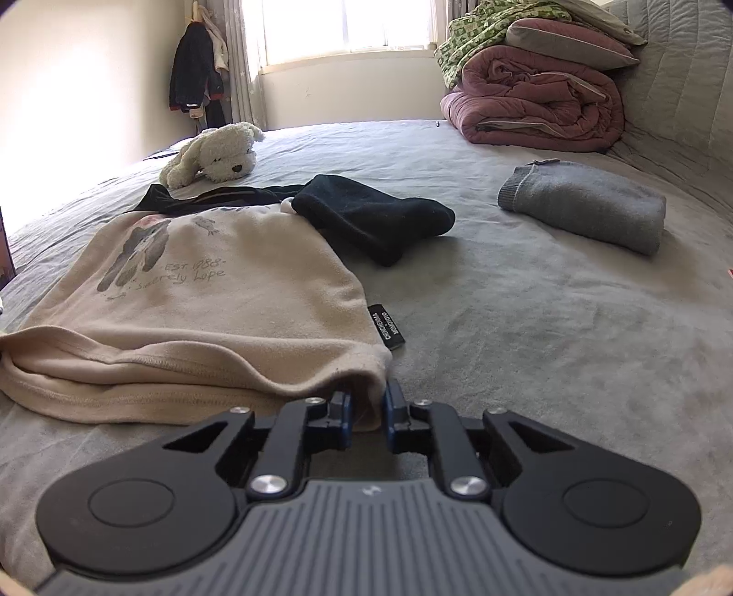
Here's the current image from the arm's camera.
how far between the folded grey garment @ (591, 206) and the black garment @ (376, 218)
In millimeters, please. Best guess: 228 mm.
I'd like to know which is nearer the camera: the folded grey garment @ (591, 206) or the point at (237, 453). The point at (237, 453) is closest.
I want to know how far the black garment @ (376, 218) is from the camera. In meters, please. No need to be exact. The camera is 0.27 m from the black garment @ (376, 218).
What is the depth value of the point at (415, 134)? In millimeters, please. 930 mm.
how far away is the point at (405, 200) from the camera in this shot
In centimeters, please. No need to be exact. Roughly 29 cm.
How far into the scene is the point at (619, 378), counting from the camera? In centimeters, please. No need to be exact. The depth is 15 cm.
